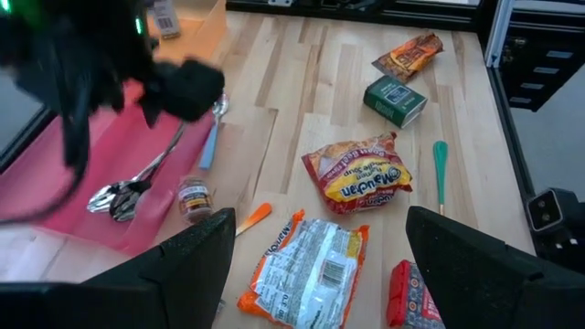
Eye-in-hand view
**Question:** What's the camera's distance to the packets at pixel (306,273)?
**Answer:** 0.31 meters

**Question:** Determine, in the wrist camera frame, whether the TCP must shift up or down to point straight at the packets at pixel (306,273).
**Answer:** down

